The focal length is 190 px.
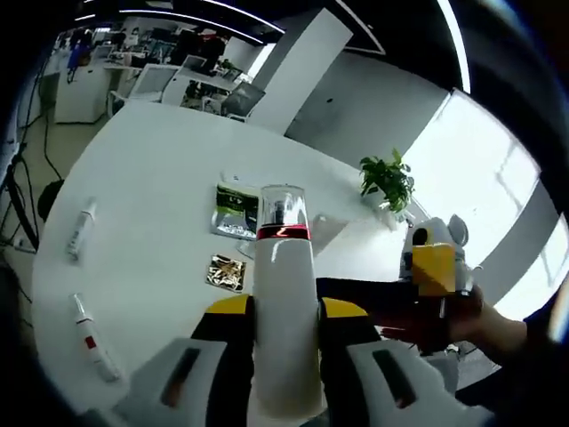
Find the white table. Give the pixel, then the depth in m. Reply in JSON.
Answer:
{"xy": [160, 178], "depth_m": 0.364}

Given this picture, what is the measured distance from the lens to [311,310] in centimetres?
9.3

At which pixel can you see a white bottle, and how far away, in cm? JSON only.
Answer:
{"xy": [284, 267], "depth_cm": 10.2}

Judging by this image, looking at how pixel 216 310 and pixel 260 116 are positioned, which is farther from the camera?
pixel 260 116

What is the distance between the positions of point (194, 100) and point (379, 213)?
3.525 metres

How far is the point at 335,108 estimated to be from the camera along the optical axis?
2896mm

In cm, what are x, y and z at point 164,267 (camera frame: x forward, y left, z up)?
(24.5, 19.9, -8.6)

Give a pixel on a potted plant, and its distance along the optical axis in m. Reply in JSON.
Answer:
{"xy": [387, 182], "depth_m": 0.918}

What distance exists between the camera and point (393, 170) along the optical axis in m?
0.913

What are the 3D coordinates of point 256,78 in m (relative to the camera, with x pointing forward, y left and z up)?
(2.486, 0.522, 2.225)

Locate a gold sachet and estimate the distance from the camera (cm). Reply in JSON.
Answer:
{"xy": [228, 271], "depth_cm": 30.7}

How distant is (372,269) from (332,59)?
3.111 meters

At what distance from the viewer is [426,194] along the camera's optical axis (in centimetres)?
192.5

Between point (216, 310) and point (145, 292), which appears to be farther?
point (145, 292)

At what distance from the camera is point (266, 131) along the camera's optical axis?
103.8cm

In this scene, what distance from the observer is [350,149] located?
8.910 feet

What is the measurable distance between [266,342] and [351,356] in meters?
0.051

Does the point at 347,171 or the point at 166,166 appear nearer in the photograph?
the point at 166,166

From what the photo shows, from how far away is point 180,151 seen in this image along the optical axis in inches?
18.71

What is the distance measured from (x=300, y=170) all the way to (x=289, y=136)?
10.582ft

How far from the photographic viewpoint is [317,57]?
208.4cm
